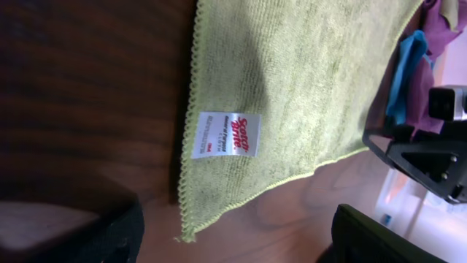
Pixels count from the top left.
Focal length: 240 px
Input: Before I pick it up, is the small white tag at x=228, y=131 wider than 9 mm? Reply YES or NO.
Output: YES.
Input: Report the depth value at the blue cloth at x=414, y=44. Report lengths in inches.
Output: 15.4 in.
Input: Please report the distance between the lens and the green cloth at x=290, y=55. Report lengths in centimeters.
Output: 13.9 cm.
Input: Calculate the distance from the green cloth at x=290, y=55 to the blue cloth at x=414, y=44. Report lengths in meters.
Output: 0.381 m.
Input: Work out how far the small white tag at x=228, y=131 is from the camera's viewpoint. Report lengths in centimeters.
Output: 11.4 cm.
